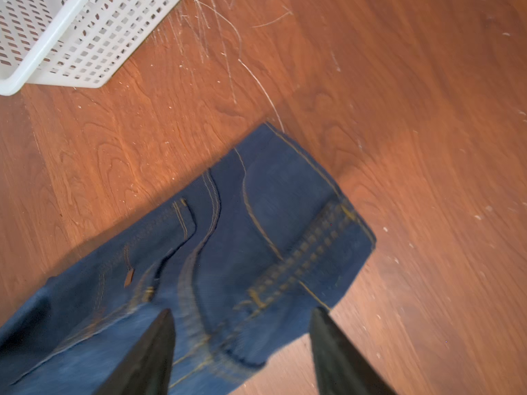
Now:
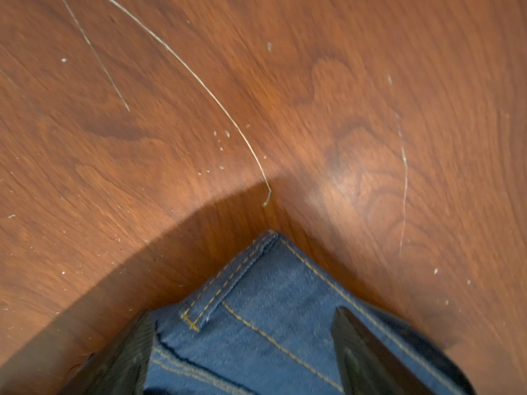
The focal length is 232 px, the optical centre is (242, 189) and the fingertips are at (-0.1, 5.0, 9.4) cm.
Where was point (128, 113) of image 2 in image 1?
[234, 104]
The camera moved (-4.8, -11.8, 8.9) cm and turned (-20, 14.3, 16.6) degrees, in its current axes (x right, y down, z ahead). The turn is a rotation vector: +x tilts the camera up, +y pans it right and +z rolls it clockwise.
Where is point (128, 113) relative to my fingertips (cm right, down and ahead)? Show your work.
In image 1: (234, 104)
Lens distortion: small, but non-square pixels can throw off triangulation
Depth by eye ≈ 10.9 cm
Right of the camera ≈ -5.4 cm
Down from the camera ≈ -3.4 cm
From the fingertips = (right, down, depth) - fingertips = (-5.4, -3.4, 10.9) - (-0.1, 5.0, 9.4) = (-5.3, -8.4, 1.5) cm
If I closed now, would that point be between the fingertips? no
